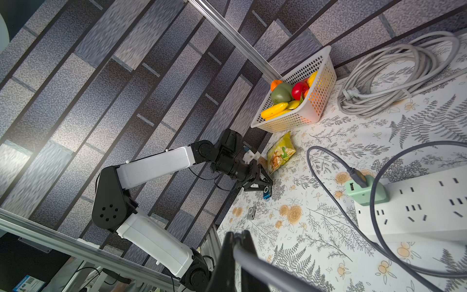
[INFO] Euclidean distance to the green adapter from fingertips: 25.3 cm
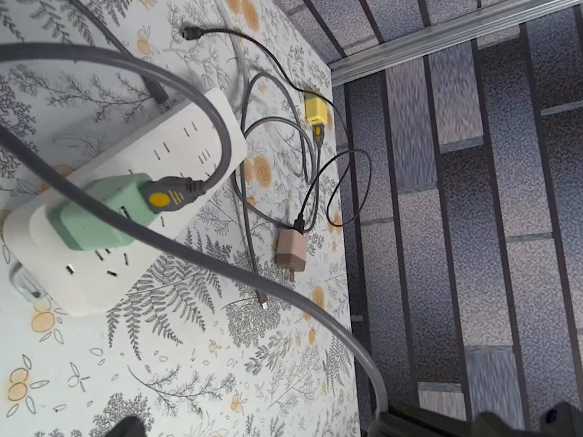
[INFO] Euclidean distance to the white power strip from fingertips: 25.3 cm
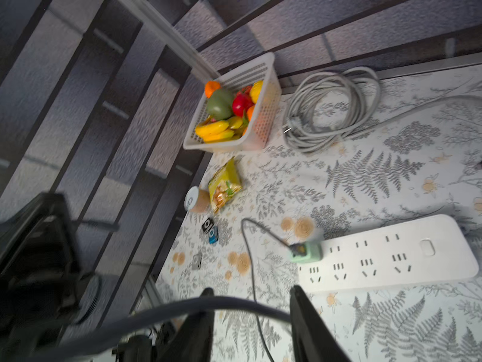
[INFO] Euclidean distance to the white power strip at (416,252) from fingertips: 28.2 cm
